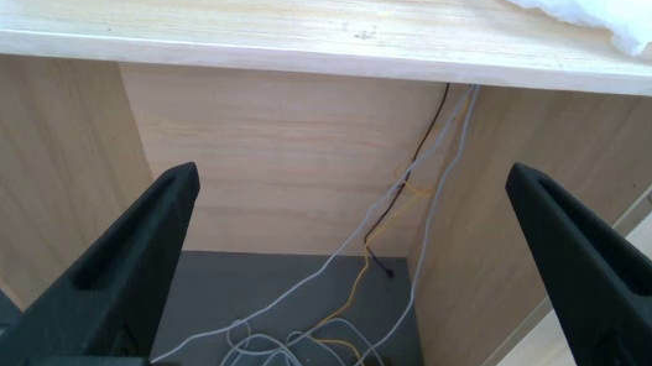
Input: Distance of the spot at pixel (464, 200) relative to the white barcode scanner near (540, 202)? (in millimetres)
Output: Not found
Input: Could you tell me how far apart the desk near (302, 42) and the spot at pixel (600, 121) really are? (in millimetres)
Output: 425
